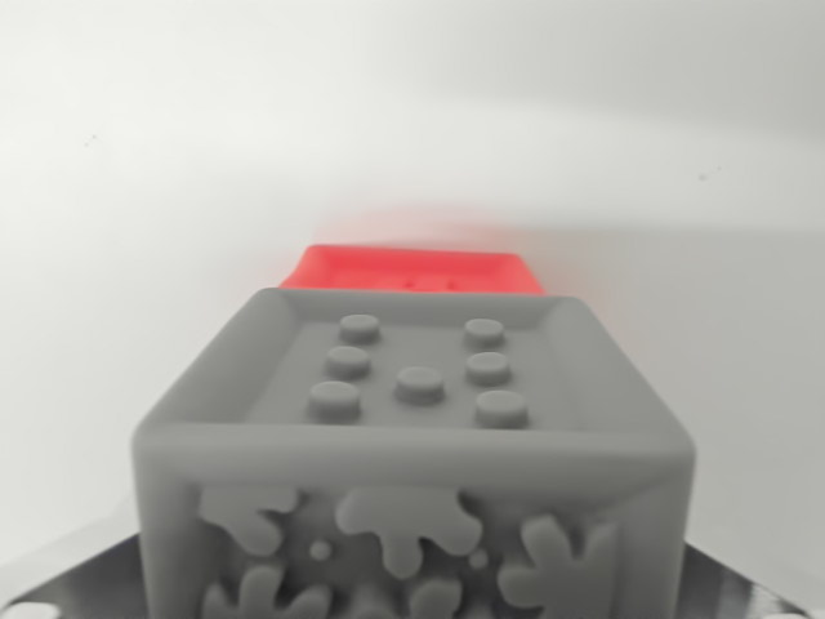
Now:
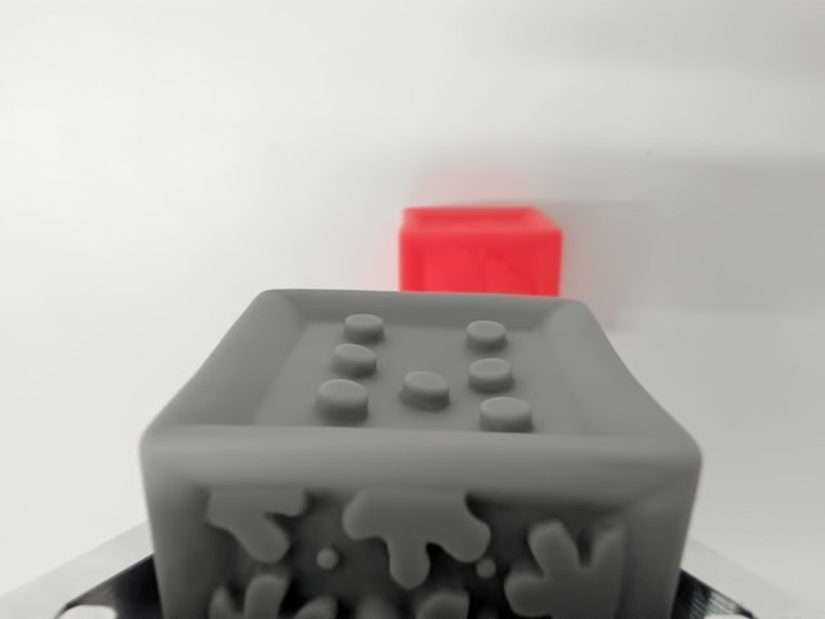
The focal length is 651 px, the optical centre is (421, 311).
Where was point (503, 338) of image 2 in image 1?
moved
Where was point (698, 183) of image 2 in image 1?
[779, 227]
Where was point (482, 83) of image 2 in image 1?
[441, 46]
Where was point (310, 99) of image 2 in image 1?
[152, 59]
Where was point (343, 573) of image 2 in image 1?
moved
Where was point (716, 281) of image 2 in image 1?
[794, 379]
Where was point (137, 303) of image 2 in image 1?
out of view
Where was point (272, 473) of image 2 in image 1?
moved
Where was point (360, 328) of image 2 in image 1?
moved
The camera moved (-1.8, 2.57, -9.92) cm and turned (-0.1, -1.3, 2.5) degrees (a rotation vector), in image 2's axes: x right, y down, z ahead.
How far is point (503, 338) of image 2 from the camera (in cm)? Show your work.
Match in image 1: it moved, so can't triangulate
Estimated depth ≈ 9.7 cm
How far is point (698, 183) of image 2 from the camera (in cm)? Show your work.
Match in image 1: (779, 227)
Lens distortion: small
With the camera's turn undone = (779, 227) rotated by (0.1, 1.3, -2.5) degrees = (794, 209)
Shift in x = 794 - 698 = 96 px
Pixels from centre = 794 - 421 = 373 px
Depth = (focal length · move right - pixels from centre · move ahead) / shift = (651 · (-1.8) - 373 · (-9.92)) / 96 = (-1171.8 - (-3700.16)) / 96 = 2528.36 / 96 = 26.3 cm
